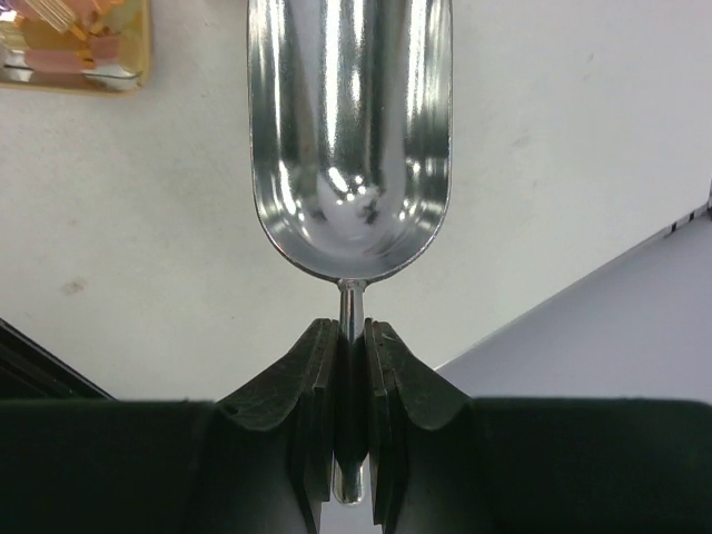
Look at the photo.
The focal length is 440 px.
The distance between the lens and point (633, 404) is 3.3 centimeters.
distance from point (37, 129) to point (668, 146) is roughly 58.3 centimeters
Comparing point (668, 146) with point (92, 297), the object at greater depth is point (668, 146).
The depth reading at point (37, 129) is 27.5 centimeters.
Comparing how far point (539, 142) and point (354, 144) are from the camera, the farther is point (539, 142).
